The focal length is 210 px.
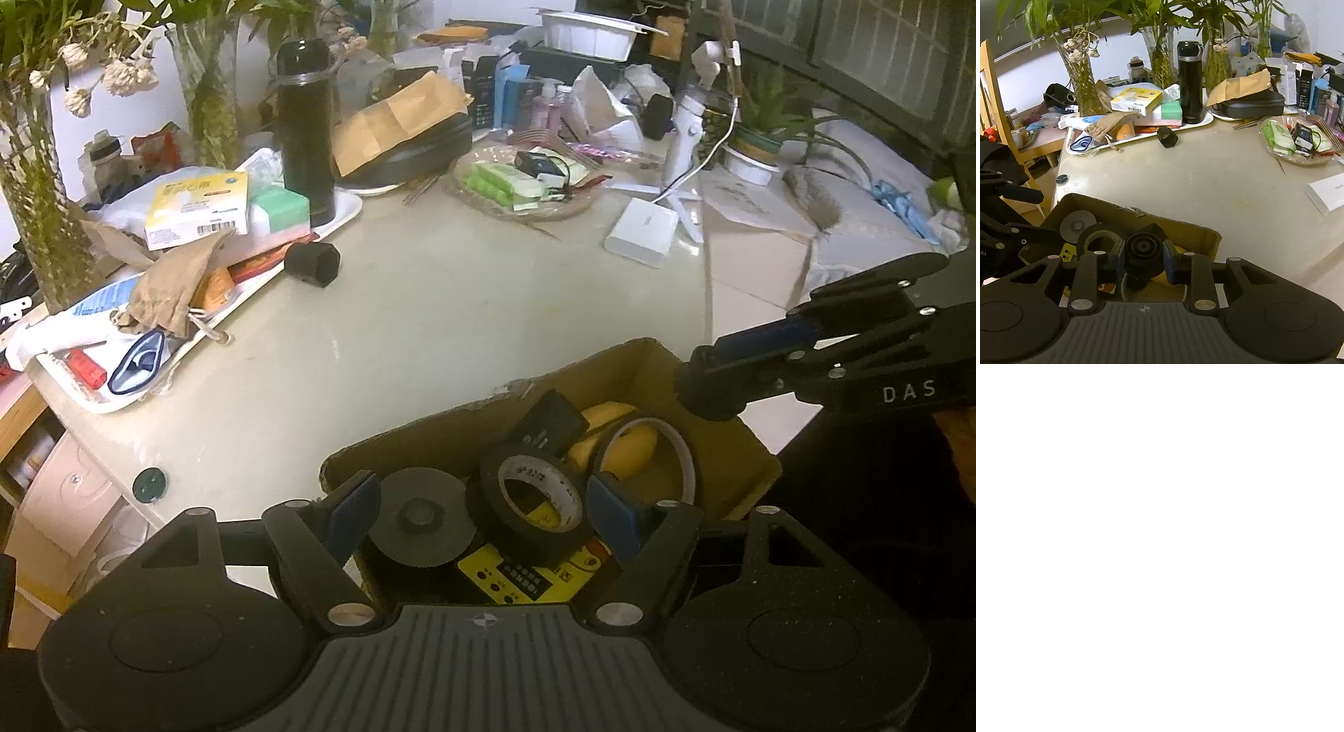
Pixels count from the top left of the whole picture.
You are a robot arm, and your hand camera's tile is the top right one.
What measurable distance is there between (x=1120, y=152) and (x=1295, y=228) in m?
0.43

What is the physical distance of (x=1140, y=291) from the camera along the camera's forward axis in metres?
0.25

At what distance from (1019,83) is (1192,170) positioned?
3.619 feet

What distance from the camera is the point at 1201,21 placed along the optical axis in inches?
22.99

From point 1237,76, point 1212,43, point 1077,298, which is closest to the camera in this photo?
point 1077,298

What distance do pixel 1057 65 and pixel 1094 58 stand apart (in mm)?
205

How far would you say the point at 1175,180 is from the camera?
42.9cm

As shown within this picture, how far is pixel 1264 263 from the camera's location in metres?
0.28

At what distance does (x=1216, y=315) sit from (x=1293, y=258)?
306mm

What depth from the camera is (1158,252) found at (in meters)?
0.12

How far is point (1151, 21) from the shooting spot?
488mm

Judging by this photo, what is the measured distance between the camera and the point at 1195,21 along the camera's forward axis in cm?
57.6

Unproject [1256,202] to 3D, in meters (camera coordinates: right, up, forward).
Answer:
(0.178, -0.036, 0.364)

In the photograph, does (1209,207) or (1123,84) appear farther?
(1123,84)

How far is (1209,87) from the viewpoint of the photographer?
0.73 metres

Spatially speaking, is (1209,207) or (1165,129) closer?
(1209,207)

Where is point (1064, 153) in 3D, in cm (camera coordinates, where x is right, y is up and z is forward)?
(-28.0, 8.6, 55.6)

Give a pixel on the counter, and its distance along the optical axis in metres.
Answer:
(1203,184), 0.412 metres
